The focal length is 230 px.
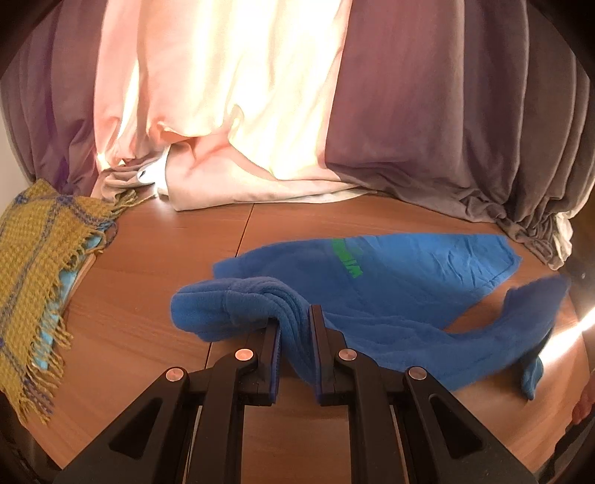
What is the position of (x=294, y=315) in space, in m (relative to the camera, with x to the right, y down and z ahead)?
(0.000, 0.030, 0.107)

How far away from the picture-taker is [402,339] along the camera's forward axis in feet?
0.77

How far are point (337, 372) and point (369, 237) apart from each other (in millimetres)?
308

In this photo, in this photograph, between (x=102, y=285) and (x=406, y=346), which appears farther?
(x=102, y=285)

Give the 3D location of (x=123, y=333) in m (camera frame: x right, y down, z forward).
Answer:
(-0.228, 0.109, 0.228)

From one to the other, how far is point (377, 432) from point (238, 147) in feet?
1.37

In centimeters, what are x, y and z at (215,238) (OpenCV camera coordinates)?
(-12.8, -2.2, 35.3)

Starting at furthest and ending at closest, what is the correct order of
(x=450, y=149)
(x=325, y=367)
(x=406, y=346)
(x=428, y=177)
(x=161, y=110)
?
(x=428, y=177) → (x=450, y=149) → (x=161, y=110) → (x=406, y=346) → (x=325, y=367)

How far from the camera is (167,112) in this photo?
260 millimetres

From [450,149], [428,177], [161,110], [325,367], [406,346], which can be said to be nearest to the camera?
[325,367]

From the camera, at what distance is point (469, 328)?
10.10 inches

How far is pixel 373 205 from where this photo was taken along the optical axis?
0.44 meters

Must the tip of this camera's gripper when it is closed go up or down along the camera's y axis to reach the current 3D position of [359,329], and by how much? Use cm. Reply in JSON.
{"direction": "down", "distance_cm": 5.4}

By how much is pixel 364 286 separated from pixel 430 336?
0.11 metres

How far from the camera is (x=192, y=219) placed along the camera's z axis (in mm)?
382

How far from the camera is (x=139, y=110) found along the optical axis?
250 millimetres

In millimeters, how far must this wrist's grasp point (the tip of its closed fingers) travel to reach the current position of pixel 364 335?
148

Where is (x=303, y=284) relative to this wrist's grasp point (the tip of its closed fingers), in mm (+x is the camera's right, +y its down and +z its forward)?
(11, 7, 159)

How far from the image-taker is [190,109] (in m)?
0.28

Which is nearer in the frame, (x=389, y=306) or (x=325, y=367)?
(x=325, y=367)

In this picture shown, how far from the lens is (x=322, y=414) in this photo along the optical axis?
0.627 ft

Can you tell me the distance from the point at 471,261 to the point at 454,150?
0.21 metres

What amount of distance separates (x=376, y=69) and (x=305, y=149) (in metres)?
0.20

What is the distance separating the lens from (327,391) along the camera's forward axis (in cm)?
6.3

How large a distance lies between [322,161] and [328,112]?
104mm

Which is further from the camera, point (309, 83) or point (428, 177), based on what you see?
point (428, 177)

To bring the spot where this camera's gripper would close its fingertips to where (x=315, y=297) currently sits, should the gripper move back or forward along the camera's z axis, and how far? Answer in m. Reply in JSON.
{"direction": "forward", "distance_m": 0.149}
